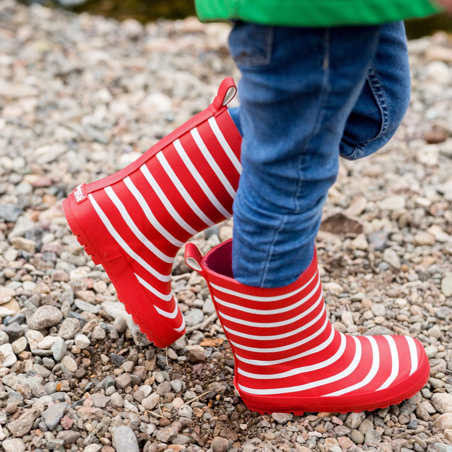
[request] Please tell me the depth of the blue jeans as seen from the camera. [mm] No need to be exact.
[reply] 592 millimeters
[request] Please verify whether the lens is less than 1000 millimeters from the red boot pull tab near (225, 93). Yes or no?
[reply] yes
[request] Let me know the depth of the red and white striped rain boot near (160, 213). [mm] No need to be exact.
[reply] 724 millimeters
[request] The brown stone near (341, 224) to the red and white striped rain boot near (160, 213), how far? [mm] No need to be exact.
[reply] 383 millimeters
[request] For this image, is the brown stone near (341, 224) less than 400 millimeters away from the camera? Yes or no?
[reply] no
